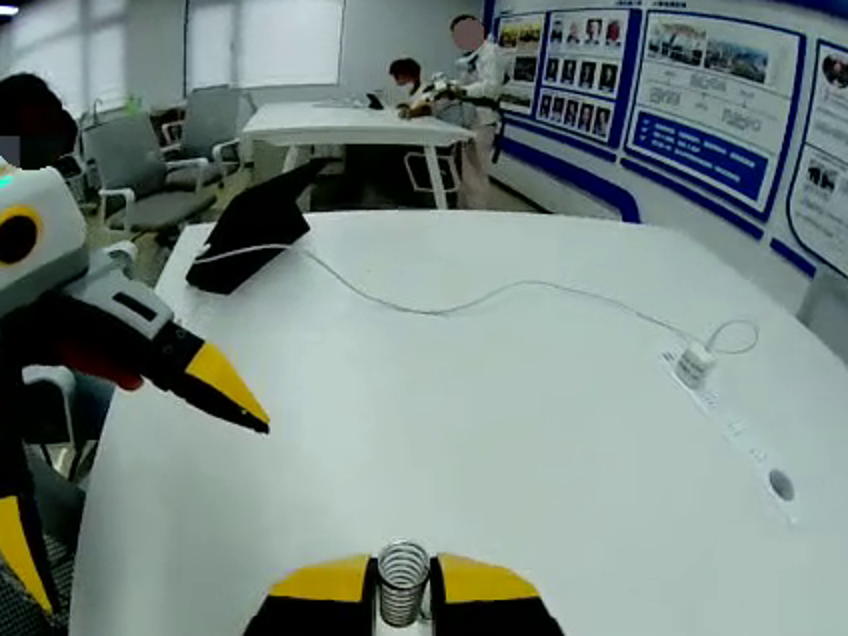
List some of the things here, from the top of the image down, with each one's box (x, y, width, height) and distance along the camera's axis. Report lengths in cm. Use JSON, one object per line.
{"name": "gray mesh chair", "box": [168, 86, 82, 96], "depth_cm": 219.5}
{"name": "white table", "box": [242, 102, 230, 108], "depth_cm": 169.7}
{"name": "gray mesh chair", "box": [82, 110, 140, 124], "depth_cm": 189.3}
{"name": "white power adapter", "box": [674, 342, 42, 48], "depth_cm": 37.6}

